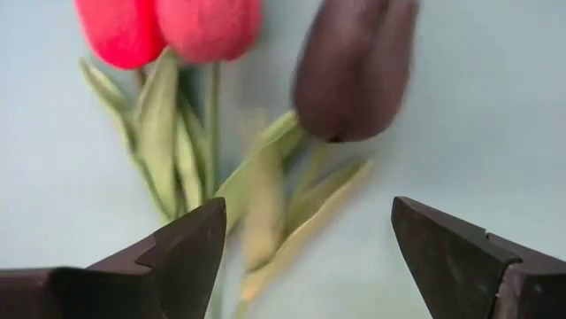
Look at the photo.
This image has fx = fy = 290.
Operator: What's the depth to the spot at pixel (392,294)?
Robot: 14.3 centimetres
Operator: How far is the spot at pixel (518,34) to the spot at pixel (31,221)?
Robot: 29.2 centimetres
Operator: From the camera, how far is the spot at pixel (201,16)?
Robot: 8.0 centimetres
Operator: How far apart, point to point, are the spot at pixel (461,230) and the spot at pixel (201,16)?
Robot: 9.2 centimetres
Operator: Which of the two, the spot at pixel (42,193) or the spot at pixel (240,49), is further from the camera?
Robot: the spot at pixel (42,193)
